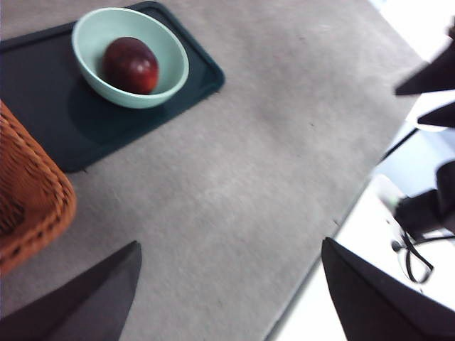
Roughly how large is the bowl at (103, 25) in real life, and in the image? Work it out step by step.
Real size ≈ 12.3 cm
Edge pixels: (86, 14), (169, 97)
Size in pixels = √((169 − 86)² + (97 − 14)²) = 117 px
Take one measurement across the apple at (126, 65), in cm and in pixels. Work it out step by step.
Real size ≈ 6.0 cm
Edge pixels: (102, 65), (158, 65)
Size in pixels = 158 − 102 = 56 px
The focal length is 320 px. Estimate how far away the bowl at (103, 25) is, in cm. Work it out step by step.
Distance from the camera = focal length × real size / size in pixels = 320 × 12.3 / 117 = 33.6 cm
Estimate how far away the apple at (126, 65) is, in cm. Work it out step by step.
Distance from the camera = focal length × real size / size in pixels = 320 × 6.0 / 56 = 34.3 cm
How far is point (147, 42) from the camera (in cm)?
40.4
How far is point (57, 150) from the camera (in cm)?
32.8
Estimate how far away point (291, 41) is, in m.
0.60
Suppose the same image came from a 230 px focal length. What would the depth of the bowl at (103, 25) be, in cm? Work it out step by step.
Distance from the camera = focal length × real size / size in pixels = 230 × 12.3 / 117 = 24.2 cm
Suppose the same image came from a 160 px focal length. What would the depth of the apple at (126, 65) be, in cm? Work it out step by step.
Distance from the camera = focal length × real size / size in pixels = 160 × 6.0 / 56 = 17.1 cm
